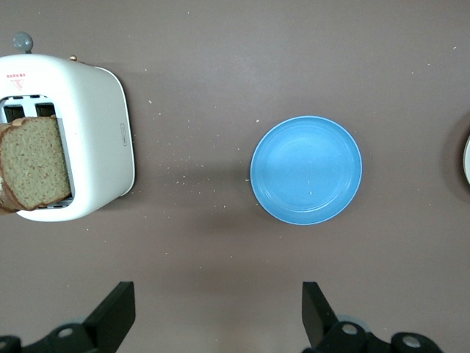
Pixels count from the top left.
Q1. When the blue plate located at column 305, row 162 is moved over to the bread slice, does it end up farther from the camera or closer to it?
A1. closer

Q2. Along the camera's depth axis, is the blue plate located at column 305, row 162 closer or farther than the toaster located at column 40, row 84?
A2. farther

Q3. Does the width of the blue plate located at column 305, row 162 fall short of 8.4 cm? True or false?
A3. false

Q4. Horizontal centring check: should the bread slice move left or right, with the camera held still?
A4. right

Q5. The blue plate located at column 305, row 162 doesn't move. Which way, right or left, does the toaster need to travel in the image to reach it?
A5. right

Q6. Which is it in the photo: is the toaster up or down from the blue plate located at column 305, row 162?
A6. up

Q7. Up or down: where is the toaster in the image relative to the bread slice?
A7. up

